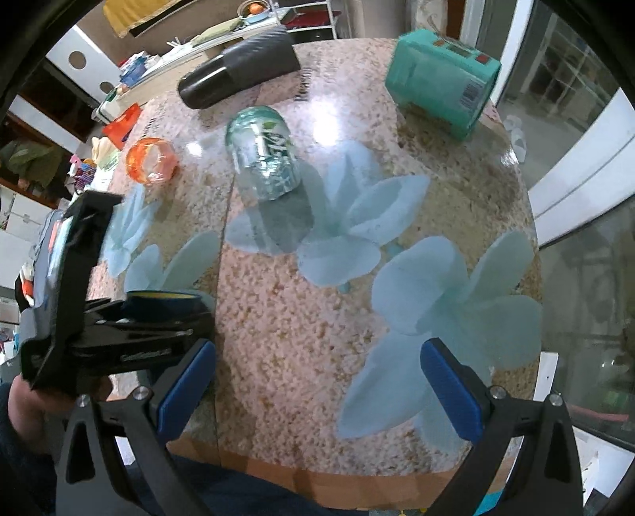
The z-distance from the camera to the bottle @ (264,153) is 7 inches.
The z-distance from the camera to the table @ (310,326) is 8 inches.
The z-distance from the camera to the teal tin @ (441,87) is 6 inches.
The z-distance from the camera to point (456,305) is 7 inches.
